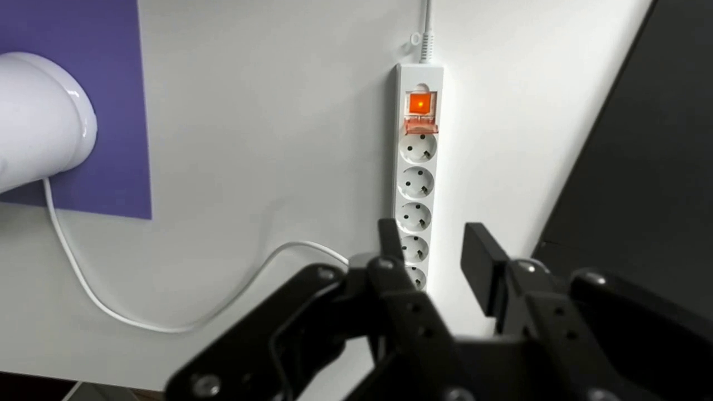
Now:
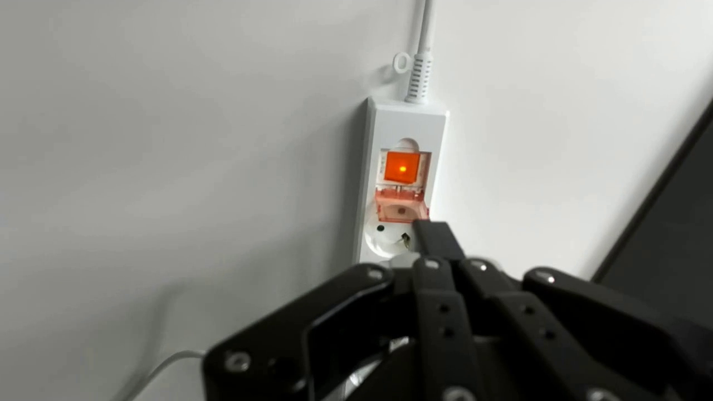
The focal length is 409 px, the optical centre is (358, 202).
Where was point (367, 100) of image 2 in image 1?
[396, 65]
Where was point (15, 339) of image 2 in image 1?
[177, 244]
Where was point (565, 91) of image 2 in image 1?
[525, 48]
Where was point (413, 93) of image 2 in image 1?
[424, 57]
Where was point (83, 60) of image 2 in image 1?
[227, 56]
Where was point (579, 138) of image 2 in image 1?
[539, 80]
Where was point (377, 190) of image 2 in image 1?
[406, 119]
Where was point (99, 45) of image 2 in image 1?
[237, 46]
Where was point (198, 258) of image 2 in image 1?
[292, 181]
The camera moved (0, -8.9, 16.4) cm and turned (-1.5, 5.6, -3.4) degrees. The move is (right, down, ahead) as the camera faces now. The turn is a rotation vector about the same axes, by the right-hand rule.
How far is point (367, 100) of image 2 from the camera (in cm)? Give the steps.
In image 1: (396, 65)
Lens distortion: small
Corrected for the turn = (396, 65) rotated by (1.5, -5.6, 3.4) degrees = (364, 55)
Parallax in y = 55 - 100 = -45 px
Pixels from centre = 55 - 202 = -147 px
Depth = (focal length · move down - pixels from centre · move ahead) / parallax = (409 · (-8.9) - (-147) · 16.4) / (-45) = (-3640.1 - (-2410.8)) / (-45) = -1229.3 / (-45) = 27.3 cm
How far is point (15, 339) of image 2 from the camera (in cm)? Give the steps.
In image 1: (177, 244)
Lens distortion: small
Corrected for the turn = (177, 244) rotated by (1.5, -5.6, 3.4) degrees = (125, 223)
Parallax in y = 223 - 339 = -116 px
Pixels from centre = 223 - 202 = 21 px
Depth = (focal length · move down - pixels from centre · move ahead) / parallax = (409 · (-8.9) - 21 · 16.4) / (-116) = (-3640.1 - 344.4) / (-116) = -3984.5 / (-116) = 34.3 cm
